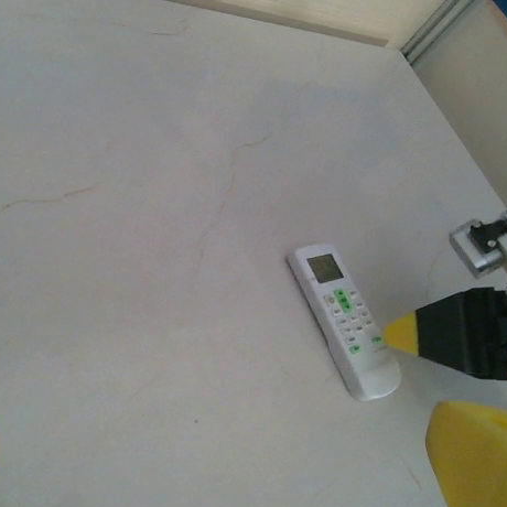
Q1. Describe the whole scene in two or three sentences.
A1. A white remote control with a small screen and some green buttons lies on a pale surface with thin brownish veins. A black gripper with yellow fingertips reaches in from the right, close to the remote. The edge of the surface and a light-coloured wall or panel are visible at the top and right.

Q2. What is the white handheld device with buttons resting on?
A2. A pale, marble-look surface

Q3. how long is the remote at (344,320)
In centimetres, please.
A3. Approx. 14.8 centimetres

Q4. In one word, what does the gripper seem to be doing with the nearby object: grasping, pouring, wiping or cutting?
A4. Grasping

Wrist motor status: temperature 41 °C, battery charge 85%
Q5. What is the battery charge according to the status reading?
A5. 85%

